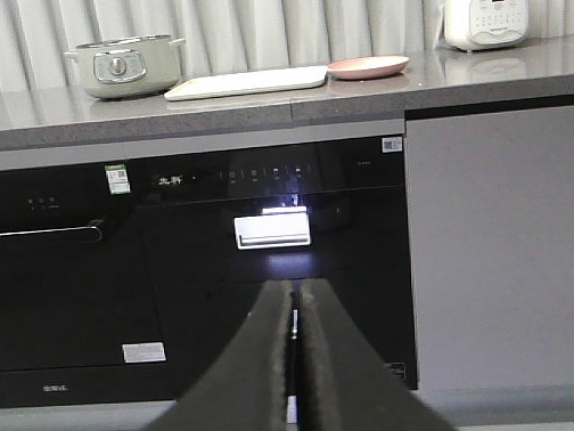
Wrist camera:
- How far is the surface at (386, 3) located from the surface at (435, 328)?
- 3.1ft
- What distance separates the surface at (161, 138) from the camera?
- 3.9ft
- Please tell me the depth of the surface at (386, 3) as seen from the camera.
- 5.4ft
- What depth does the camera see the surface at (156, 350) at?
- 4.6ft
